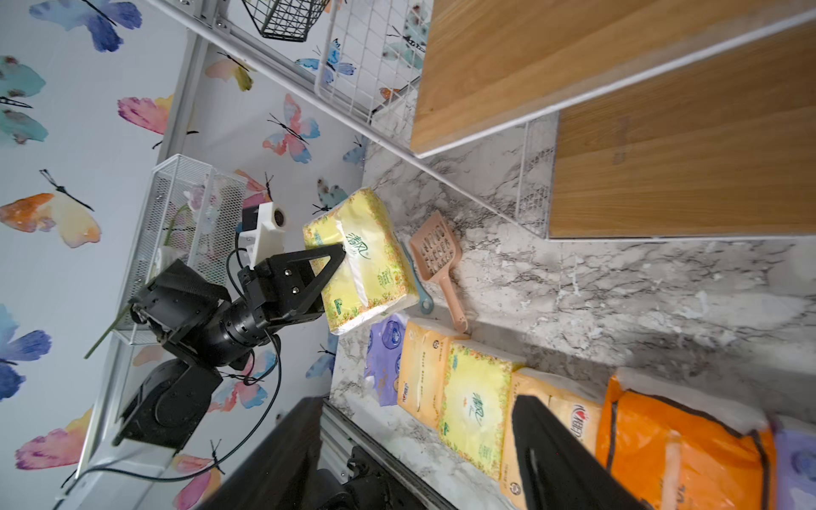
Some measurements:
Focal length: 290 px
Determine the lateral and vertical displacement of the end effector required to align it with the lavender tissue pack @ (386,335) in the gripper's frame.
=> left 0.043 m / down 0.254 m
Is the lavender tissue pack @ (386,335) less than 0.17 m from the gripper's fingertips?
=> no
